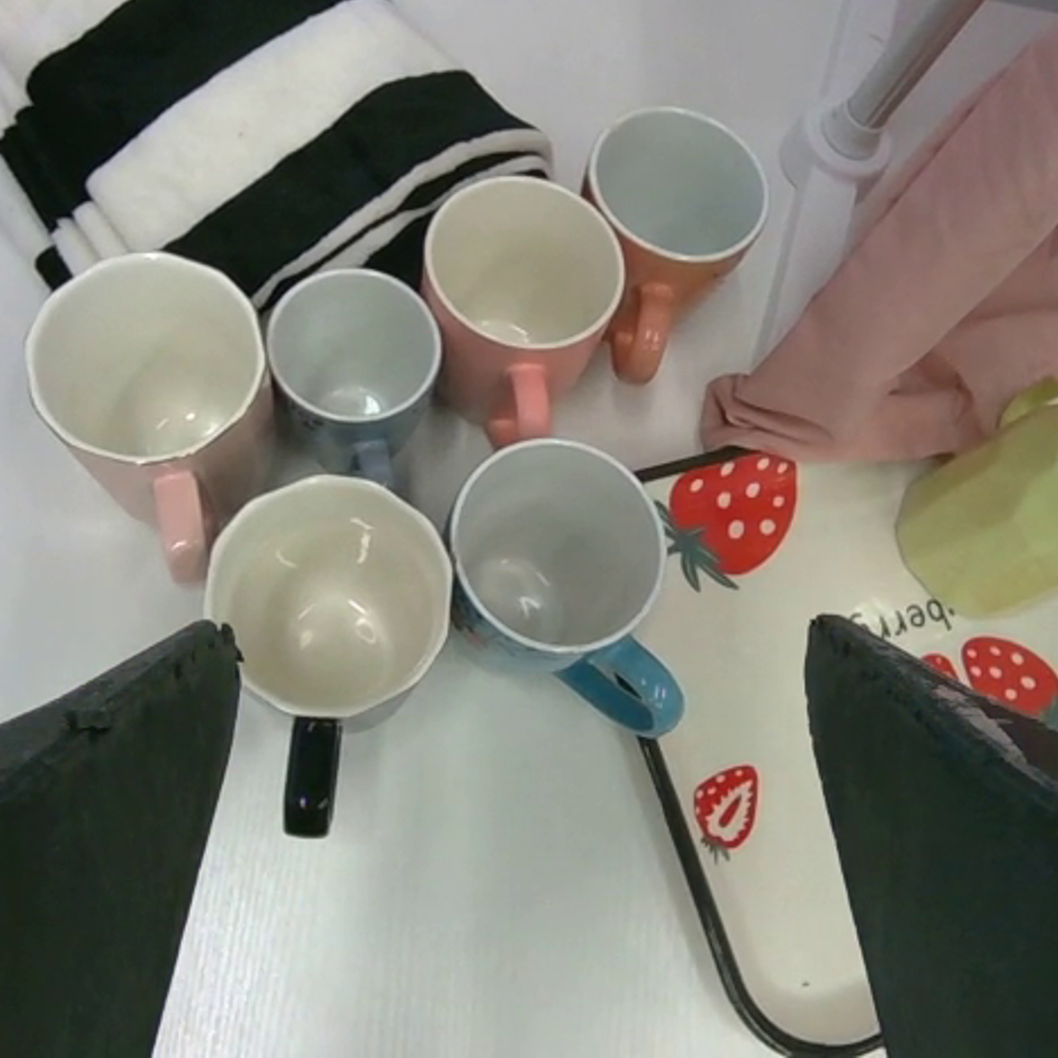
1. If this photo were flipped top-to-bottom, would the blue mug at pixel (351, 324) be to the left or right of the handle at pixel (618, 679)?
left
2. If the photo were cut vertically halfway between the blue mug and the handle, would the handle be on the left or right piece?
right
